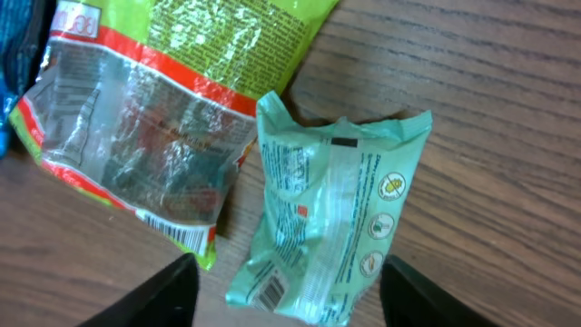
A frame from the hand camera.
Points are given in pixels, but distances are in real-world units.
Point (198, 92) and point (399, 182): distance? No need to be exact.

0.10 m

Point (215, 189) and point (408, 272): distance? No need to be exact.

0.10 m

Point (458, 167) and point (449, 27): distance? No need to be exact.

0.07 m

